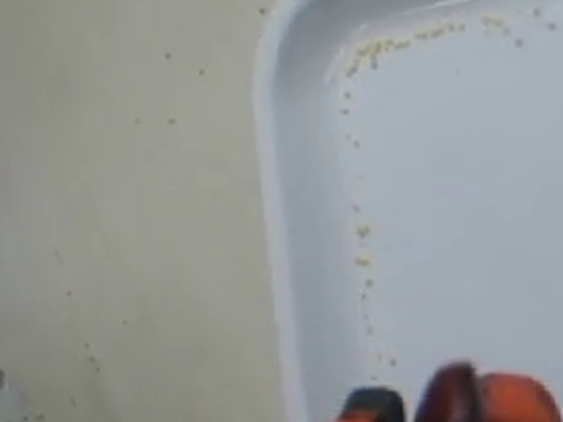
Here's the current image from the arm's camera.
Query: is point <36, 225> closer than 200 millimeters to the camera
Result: No.
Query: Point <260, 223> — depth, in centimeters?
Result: 25.3 centimeters.
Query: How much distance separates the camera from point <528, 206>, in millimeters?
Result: 193 millimeters.
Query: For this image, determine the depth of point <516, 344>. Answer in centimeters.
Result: 19.7 centimeters.
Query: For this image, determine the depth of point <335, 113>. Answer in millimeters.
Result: 228 millimeters.
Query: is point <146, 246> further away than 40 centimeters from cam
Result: No.
